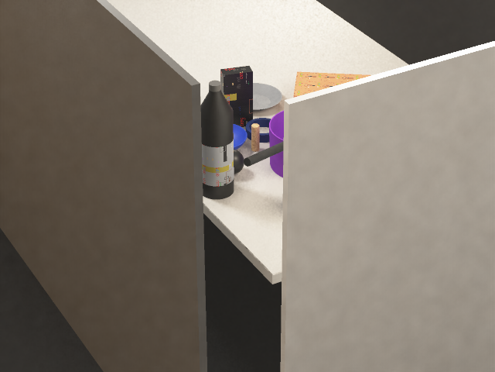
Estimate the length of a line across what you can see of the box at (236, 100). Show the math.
True size ≈ 16.5 cm
Edge pixels: (236, 67), (236, 124)
Size in pixels = 124 − 67 = 57 px
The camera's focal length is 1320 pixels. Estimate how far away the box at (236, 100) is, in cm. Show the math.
Depth = focal length × true size / size in pixels = 1320 × 16.5 / 57 = 382.1 cm
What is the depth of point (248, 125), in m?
3.622
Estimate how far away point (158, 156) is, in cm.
296.3
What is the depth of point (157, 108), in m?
2.888
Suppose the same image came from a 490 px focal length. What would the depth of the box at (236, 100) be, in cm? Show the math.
Depth = focal length × true size / size in pixels = 490 × 16.5 / 57 = 141.8 cm
